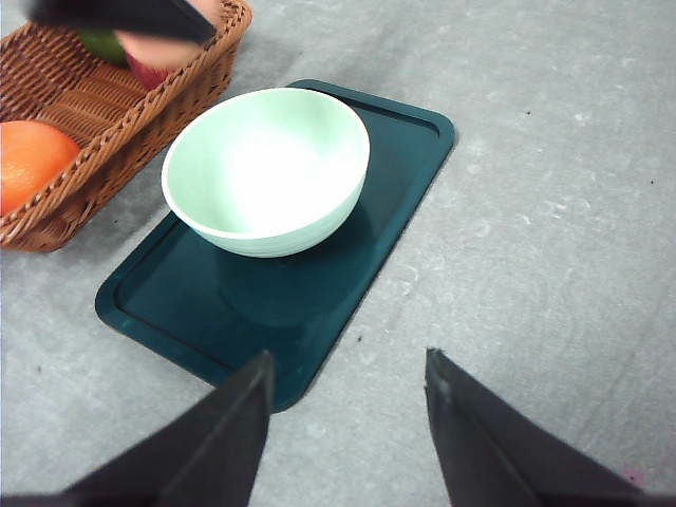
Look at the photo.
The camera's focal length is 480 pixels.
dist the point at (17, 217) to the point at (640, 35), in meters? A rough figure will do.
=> The distance is about 0.52 meters.
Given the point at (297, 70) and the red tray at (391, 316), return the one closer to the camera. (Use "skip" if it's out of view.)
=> skip
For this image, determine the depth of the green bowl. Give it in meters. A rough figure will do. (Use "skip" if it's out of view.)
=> Depth: 0.36 meters.
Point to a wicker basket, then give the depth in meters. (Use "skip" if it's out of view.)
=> (95, 101), 0.45 meters
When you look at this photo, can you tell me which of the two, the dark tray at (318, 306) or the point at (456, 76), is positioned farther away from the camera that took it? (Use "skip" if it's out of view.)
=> It would be the point at (456, 76).
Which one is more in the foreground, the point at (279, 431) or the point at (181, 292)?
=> The nearer one is the point at (279, 431).
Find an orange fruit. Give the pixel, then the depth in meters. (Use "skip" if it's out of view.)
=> (32, 158), 0.32 meters
